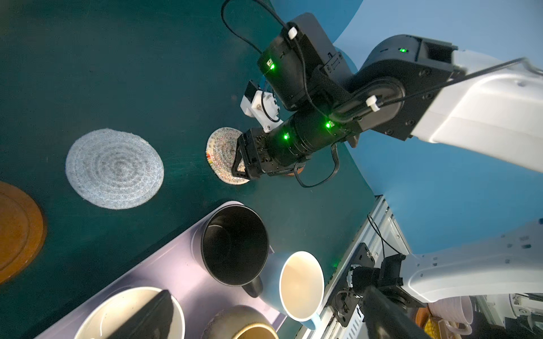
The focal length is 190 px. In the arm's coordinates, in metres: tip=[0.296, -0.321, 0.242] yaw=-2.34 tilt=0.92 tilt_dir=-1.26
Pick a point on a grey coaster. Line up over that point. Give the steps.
Grey coaster: at (114, 168)
Going straight down, the gripper lands at: (182, 268)
Gap right in the image ≈ -0.101 m
Gap up in the image ≈ 0.122 m
Image right, in the arm's axes = (cos(yaw), sin(yaw)) = (cos(-2.34), sin(-2.34)) = (-0.696, -0.718)
Image up, in the arm's axes = (-sin(yaw), cos(yaw)) = (0.718, -0.696)
Move = gap right × image right + gap up × image up = -0.101 × (-0.696, -0.718) + 0.122 × (0.718, -0.696) = (0.158, -0.012) m
Goal = tip + move = (0.296, -0.321) + (0.158, -0.012) = (0.454, -0.333) m
Length of the move = √(0.158² + (-0.012)²) = 0.158 m
Already lined up (within 0.02 m)? 0.158 ≥ 0.02, so no
